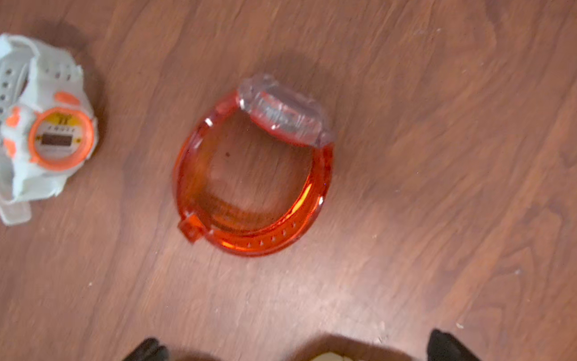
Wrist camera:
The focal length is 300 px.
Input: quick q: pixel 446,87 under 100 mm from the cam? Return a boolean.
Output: False
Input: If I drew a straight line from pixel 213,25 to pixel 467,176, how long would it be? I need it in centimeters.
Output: 14.3
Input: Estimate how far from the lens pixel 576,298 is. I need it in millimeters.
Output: 164
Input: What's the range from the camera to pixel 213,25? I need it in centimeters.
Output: 13.7
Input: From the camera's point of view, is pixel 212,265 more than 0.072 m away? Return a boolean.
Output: True
